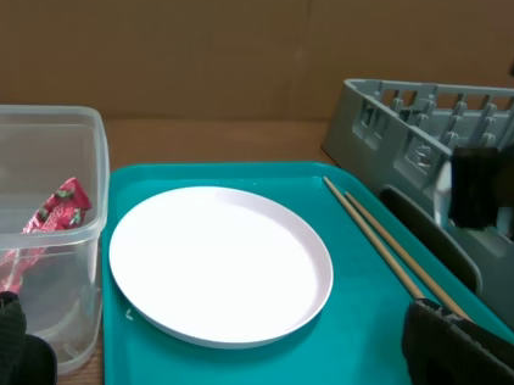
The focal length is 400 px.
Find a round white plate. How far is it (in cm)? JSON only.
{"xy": [221, 258], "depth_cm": 34.7}
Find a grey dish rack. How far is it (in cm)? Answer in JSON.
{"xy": [402, 122], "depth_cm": 43.9}
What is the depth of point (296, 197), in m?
0.456
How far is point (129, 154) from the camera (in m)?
0.507
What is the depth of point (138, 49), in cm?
56.0
